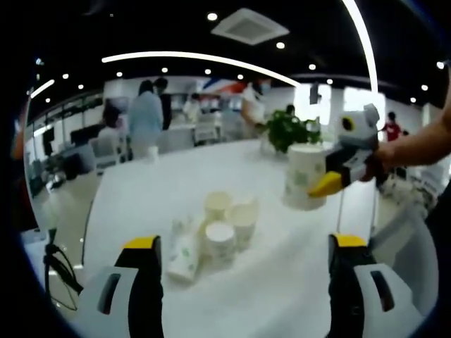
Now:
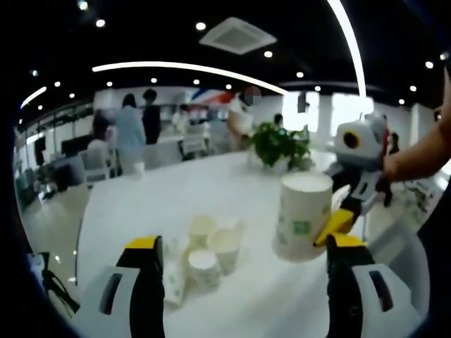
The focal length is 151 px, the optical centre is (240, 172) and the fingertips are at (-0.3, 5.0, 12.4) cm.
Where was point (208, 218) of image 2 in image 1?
[225, 194]
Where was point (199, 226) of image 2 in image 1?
[215, 201]
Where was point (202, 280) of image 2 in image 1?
[217, 254]
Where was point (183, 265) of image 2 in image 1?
[199, 237]
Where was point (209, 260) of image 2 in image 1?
[227, 233]
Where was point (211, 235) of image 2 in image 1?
[228, 210]
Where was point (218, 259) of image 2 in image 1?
[235, 232]
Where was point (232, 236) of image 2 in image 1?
[248, 213]
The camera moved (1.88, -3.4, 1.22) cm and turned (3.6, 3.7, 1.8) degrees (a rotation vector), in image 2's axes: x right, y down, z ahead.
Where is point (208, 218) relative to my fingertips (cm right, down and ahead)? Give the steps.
Match in image 1: (225, 194)
Lens distortion: too large to triangulate
Depth by eye ≈ 36.1 cm
Right of the camera ≈ -7.9 cm
Down from the camera ≈ 11.5 cm
From the fingertips = (right, down, depth) − fingertips = (-7.9, 11.5, 36.1) − (-0.3, 5.0, 12.4) = (-7.6, 6.5, 23.7) cm
Between the fingers? no
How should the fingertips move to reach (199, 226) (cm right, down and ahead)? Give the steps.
Match in image 1: (215, 201)
Lens distortion: too large to triangulate
Depth by eye ≈ 32.9 cm
Right of the camera ≈ -9.7 cm
Down from the camera ≈ 12.6 cm
From the fingertips = (right, down, depth) − fingertips = (-9.7, 12.6, 32.9) − (-0.3, 5.0, 12.4) = (-9.4, 7.6, 20.5) cm
Between the fingers? no
